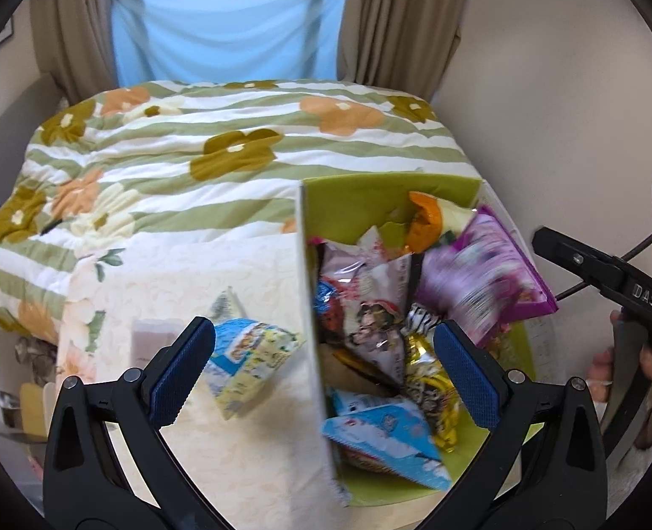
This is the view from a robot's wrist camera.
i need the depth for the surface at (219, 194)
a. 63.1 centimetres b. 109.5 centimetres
a.

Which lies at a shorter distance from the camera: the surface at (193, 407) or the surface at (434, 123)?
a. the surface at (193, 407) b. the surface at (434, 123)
a.

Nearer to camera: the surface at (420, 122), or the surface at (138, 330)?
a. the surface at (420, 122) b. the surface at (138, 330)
b.

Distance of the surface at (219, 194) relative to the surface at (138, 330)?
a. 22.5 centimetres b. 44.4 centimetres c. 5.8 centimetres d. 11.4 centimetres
b.

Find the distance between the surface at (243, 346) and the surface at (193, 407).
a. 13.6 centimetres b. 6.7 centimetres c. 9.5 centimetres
a.

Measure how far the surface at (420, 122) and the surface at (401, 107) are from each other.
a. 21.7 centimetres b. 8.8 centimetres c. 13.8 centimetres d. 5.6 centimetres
c.

